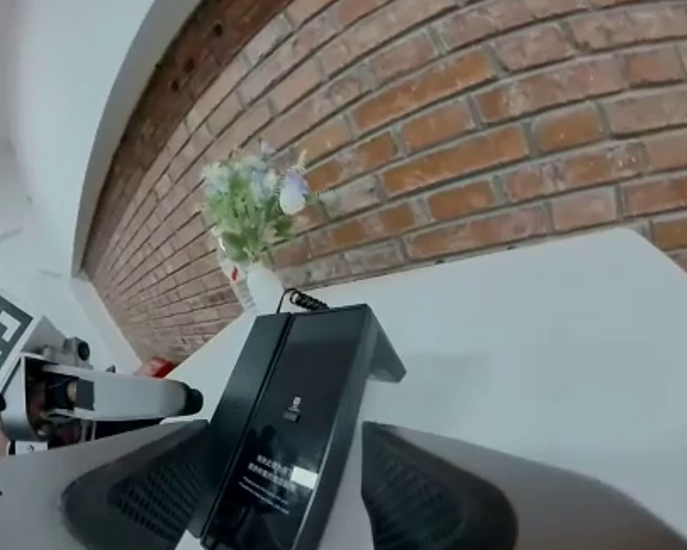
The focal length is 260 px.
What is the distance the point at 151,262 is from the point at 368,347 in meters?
1.14

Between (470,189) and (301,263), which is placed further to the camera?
(301,263)

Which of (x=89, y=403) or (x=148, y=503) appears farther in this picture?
(x=89, y=403)

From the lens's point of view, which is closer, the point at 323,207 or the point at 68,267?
the point at 323,207

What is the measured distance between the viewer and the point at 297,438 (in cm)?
13.5

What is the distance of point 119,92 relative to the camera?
1.393 feet

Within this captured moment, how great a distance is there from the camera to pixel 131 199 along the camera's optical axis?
2.577 ft

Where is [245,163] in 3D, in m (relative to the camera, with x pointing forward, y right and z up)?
(0.345, -0.138, 0.168)

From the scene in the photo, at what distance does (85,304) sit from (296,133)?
2687 mm

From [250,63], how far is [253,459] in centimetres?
63.4

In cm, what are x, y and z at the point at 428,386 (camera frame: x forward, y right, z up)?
(22.9, 8.2, -10.0)

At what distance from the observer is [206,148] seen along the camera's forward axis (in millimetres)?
552

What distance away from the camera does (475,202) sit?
40.2cm

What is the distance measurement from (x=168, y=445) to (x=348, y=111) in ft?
1.61

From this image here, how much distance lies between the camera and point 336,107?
1.361ft

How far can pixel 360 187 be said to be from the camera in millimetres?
464

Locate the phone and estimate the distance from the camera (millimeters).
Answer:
(292, 445), 133 millimeters

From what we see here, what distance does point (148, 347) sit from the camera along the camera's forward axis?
5.070 ft
